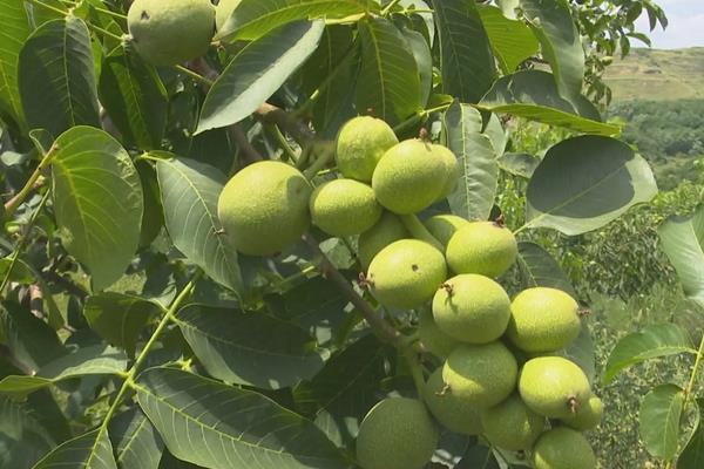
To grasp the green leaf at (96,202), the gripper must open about 4.5 cm.
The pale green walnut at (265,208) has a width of 4.4 cm.
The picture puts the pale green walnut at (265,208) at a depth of 57.6 cm.
